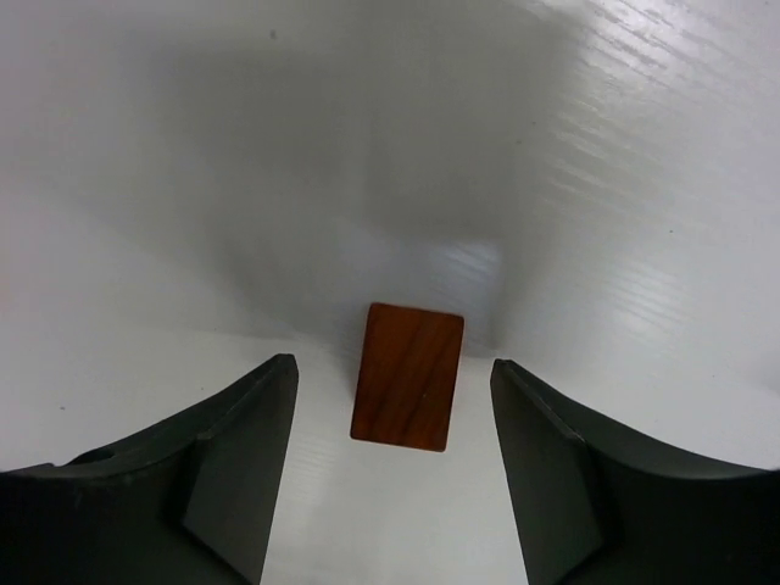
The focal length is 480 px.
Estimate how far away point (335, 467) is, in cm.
21.3
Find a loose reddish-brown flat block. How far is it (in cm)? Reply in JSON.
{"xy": [408, 377], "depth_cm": 14.5}
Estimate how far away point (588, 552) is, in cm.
7.3
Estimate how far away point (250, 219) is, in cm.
13.1
